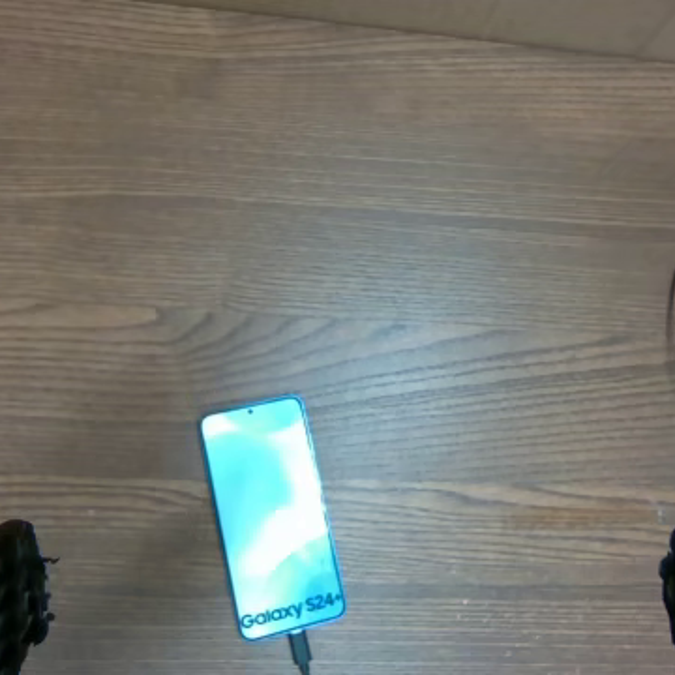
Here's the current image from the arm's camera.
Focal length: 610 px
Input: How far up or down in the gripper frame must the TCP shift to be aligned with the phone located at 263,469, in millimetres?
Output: down by 201
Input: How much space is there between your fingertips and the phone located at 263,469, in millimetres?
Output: 345
